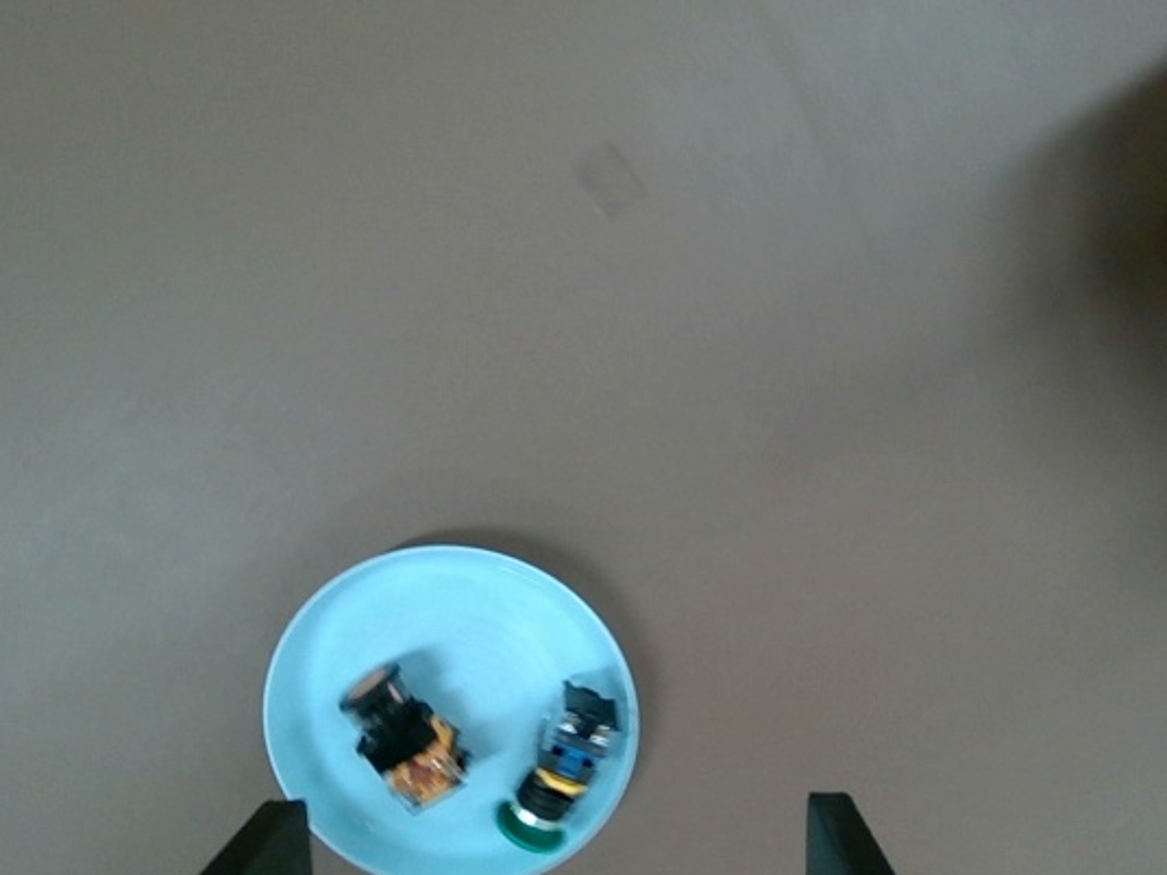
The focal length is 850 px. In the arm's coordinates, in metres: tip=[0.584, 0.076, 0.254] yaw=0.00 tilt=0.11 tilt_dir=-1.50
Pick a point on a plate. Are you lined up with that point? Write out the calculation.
Plate: at (460, 621)
Going straight down, the gripper lands at: (591, 519)
Offset right in the picture ~ -0.067 m
Offset up in the picture ~ -0.050 m
Picture right, in the arm's axes = (cos(yaw), sin(yaw)) = (cos(0.00), sin(0.00)) = (1.000, 0.000)
Picture up, in the arm's axes = (-sin(yaw), cos(yaw)) = (0.000, 1.000)
Move = offset right * picture right + offset up * picture up = -0.067 * (1.000, 0.000) + (-0.050) * (0.000, 1.000) = (-0.067, -0.050) m
New position = tip + move = (0.584, 0.076) + (-0.067, -0.050) = (0.517, 0.026) m
Distance to move = sqrt((-0.067)**2 + (-0.050)**2) = 0.084 m
Lined up (within 0.02 m)? 0.084 >= 0.02, so no
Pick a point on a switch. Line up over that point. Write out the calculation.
Switch: at (403, 741)
Going straight down, the gripper lands at: (591, 519)
Offset right in the picture ~ -0.093 m
Offset up in the picture ~ -0.101 m
Picture right, in the arm's axes = (cos(yaw), sin(yaw)) = (cos(0.00), sin(0.00)) = (1.000, 0.000)
Picture up, in the arm's axes = (-sin(yaw), cos(yaw)) = (0.000, 1.000)
Move = offset right * picture right + offset up * picture up = -0.093 * (1.000, 0.000) + (-0.101) * (0.000, 1.000) = (-0.093, -0.101) m
New position = tip + move = (0.584, 0.076) + (-0.093, -0.101) = (0.491, -0.025) m
Distance to move = sqrt((-0.093)**2 + (-0.101)**2) = 0.137 m
Lined up before moving (within 0.02 m)? 0.137 >= 0.02, so no
